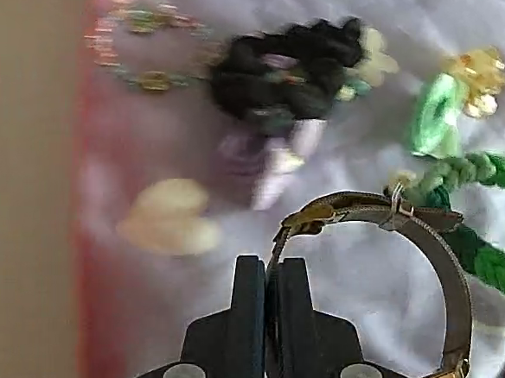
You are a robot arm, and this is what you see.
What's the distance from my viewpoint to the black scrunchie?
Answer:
0.227 m
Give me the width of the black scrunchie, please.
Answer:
0.066 m
